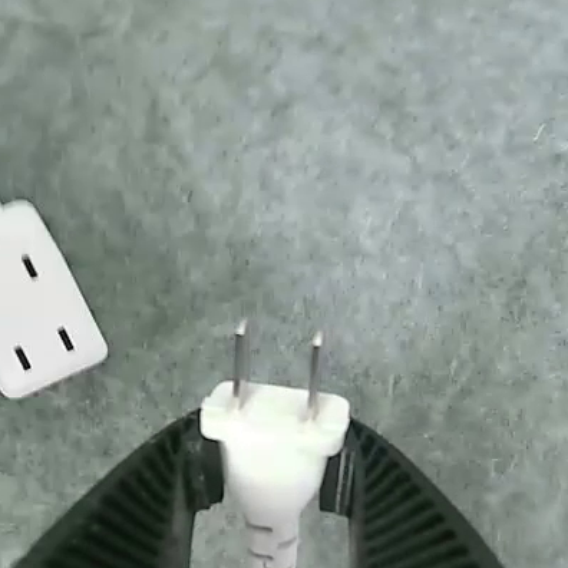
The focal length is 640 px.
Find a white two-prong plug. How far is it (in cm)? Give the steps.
Position in the image: (278, 432)
Endpoints: (201, 422), (323, 469)
Apparent size = √((323 - 201)² + (469 - 422)²) = 131 px
Real size ≈ 2.3 cm
Distance from the camera = focal length · real size / apparent size = 640 · 2.3 / 131 = 11.2 cm
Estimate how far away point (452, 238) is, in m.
0.231
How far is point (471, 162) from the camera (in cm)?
23.4
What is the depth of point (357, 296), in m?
0.220
